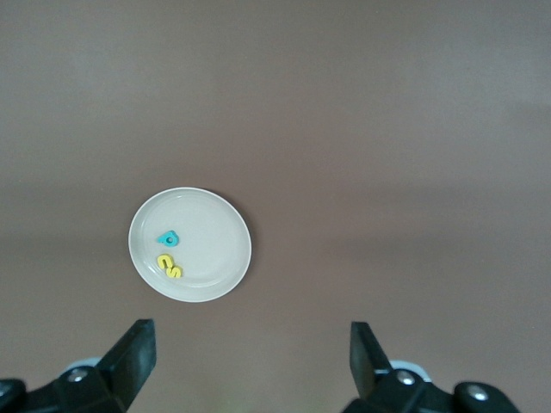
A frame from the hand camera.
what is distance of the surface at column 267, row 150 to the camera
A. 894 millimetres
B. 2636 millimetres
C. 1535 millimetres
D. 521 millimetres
D
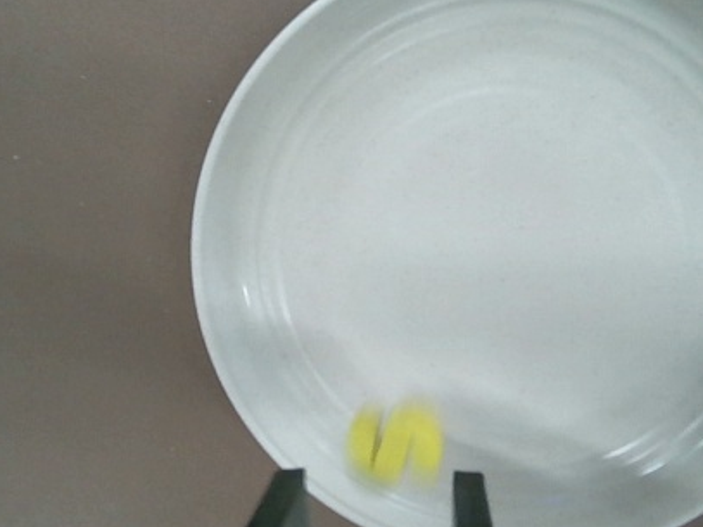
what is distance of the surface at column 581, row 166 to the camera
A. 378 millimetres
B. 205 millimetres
B
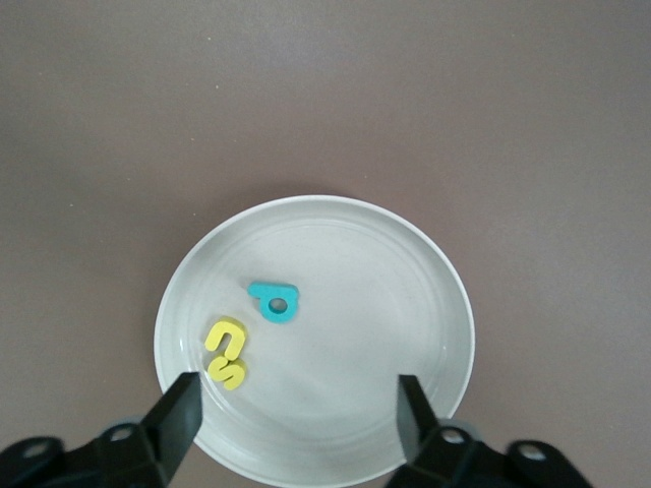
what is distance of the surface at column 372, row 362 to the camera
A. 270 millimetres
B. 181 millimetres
A
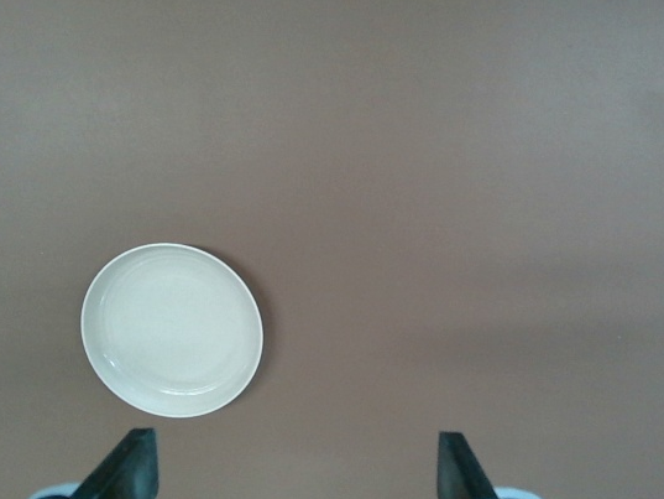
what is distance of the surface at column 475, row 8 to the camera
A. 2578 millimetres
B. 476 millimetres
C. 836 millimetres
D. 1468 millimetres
B
